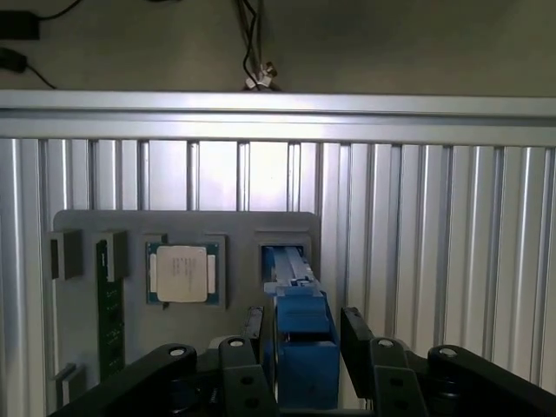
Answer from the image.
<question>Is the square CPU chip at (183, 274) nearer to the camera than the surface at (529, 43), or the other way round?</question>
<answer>the square CPU chip at (183, 274)</answer>
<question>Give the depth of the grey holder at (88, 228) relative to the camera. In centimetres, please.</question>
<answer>approximately 26.3 cm</answer>
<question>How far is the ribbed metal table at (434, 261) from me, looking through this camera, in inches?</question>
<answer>approximately 10.6 in</answer>
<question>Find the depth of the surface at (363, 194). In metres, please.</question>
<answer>approximately 0.268 m</answer>
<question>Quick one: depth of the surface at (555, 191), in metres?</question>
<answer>approximately 0.267 m</answer>
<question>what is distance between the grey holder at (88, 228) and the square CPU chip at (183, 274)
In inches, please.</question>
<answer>approximately 3.4 in</answer>
